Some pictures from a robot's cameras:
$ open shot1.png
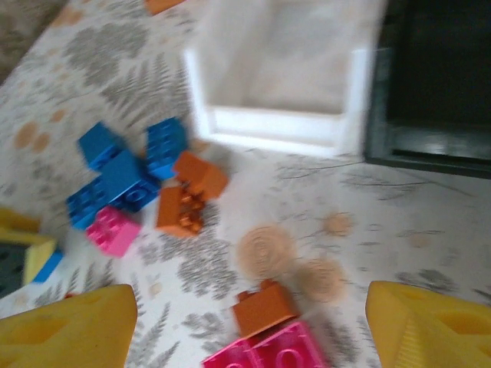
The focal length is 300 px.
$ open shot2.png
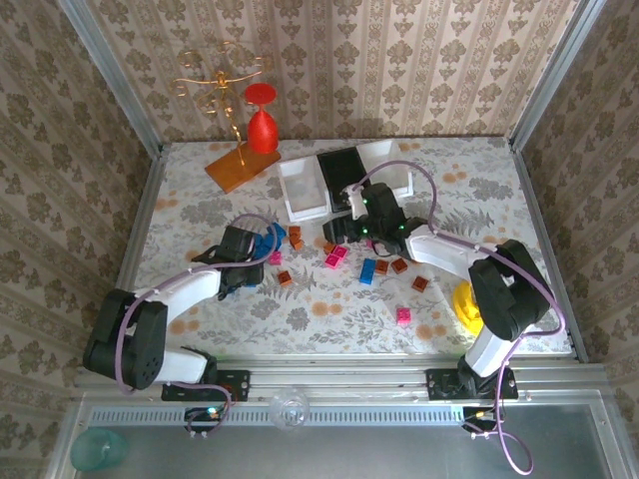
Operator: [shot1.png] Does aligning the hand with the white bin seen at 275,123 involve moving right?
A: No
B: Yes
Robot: B
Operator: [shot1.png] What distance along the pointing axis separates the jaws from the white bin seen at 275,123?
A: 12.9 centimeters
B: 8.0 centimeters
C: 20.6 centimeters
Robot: A
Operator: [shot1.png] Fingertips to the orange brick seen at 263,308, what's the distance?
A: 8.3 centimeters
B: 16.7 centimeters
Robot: A
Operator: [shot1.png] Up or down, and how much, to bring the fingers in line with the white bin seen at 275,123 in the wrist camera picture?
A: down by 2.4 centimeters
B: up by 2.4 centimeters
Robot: B
